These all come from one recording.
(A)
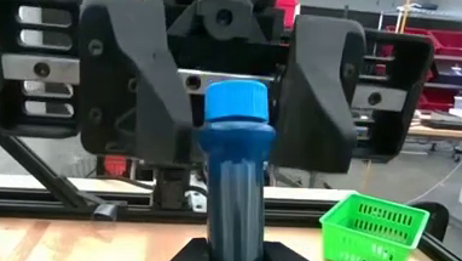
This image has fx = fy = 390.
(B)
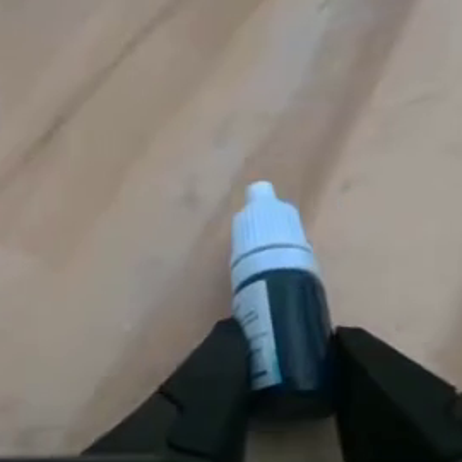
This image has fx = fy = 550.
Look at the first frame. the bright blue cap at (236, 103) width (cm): 1.0
